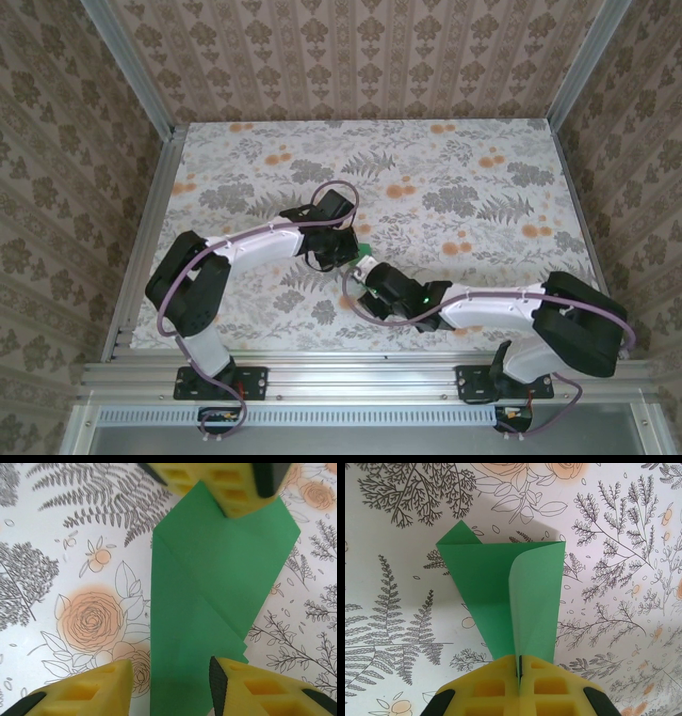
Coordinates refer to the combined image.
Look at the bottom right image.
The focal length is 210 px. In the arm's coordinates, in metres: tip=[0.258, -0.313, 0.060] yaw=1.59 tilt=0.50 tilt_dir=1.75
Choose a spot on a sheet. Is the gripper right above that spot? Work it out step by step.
Sheet: at (482, 584)
Where the gripper would land: (486, 622)
Error right in the image ≈ -0.001 m
Error up in the image ≈ 0.026 m
Image right, in the arm's axes = (cos(yaw), sin(yaw)) = (cos(1.59), sin(1.59)) = (-0.019, 1.000)
Image up, in the arm's axes = (-sin(yaw), cos(yaw)) = (-1.000, -0.019)
Move = error right · image right + error up · image up = -0.001 · (-0.019, 1.000) + 0.026 · (-1.000, -0.019) = (-0.026, -0.001) m
New position = tip + move = (0.258, -0.313) + (-0.026, -0.001) = (0.232, -0.314) m
Length of the move = √((-0.026)² + (-0.001)²) = 0.026 m
Lined up (within 0.02 m)? 0.026 ≥ 0.02, so no
